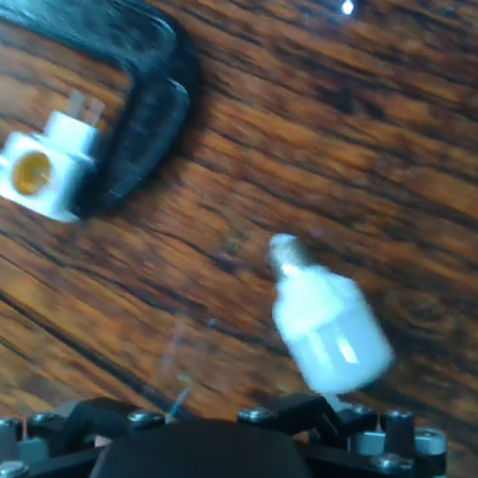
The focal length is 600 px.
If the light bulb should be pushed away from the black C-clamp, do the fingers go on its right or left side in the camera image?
left

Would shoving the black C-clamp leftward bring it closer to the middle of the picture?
no

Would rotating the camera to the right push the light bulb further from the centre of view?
no

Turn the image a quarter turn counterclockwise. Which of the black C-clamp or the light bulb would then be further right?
the light bulb

